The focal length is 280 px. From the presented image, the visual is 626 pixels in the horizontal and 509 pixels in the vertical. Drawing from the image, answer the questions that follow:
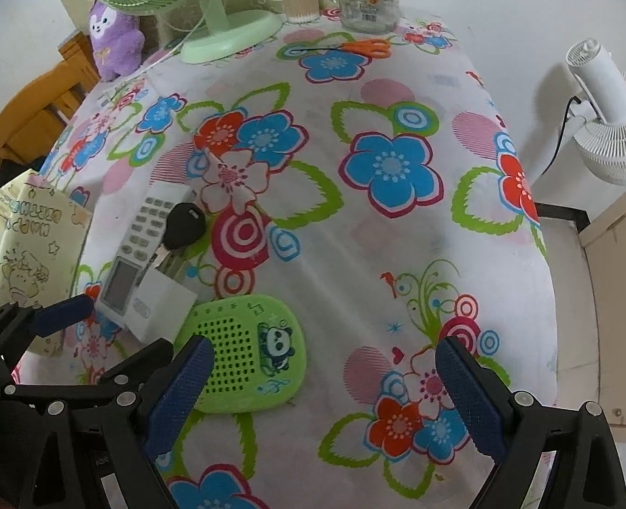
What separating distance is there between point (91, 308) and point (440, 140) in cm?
31.7

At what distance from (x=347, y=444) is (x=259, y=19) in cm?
54.0

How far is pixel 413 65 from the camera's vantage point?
0.872 ft

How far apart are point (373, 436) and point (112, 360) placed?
20.6cm

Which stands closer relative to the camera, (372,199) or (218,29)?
(372,199)

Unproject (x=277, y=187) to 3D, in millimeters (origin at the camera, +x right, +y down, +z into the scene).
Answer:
(-28, -52, 215)

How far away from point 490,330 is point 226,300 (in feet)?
0.570

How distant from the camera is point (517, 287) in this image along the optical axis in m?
0.160

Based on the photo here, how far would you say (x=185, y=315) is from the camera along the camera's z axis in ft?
0.562

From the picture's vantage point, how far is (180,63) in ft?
1.146

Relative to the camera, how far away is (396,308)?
169 mm

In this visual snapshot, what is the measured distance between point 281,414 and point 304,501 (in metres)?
0.063

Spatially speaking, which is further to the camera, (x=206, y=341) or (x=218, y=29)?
(x=218, y=29)

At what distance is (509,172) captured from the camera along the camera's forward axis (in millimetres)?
196

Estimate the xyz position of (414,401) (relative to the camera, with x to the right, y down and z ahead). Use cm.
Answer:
(6.0, 8.7, 14.5)

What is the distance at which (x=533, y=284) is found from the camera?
15.9cm

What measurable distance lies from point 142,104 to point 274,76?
0.665 ft

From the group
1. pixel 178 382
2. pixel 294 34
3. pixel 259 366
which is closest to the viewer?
pixel 178 382

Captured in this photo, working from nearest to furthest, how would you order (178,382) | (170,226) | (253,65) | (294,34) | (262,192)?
(178,382)
(170,226)
(262,192)
(253,65)
(294,34)

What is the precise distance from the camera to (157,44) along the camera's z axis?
42.3 cm

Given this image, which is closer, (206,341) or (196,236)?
(206,341)

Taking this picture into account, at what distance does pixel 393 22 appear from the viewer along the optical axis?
11.55 inches

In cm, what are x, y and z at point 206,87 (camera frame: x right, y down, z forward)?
(-13.6, -21.1, 29.6)
